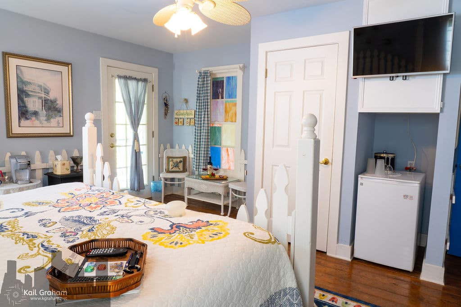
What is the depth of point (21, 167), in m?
3.14
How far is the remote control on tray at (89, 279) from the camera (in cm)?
89.4
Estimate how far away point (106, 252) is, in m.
1.09
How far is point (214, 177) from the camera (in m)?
4.27
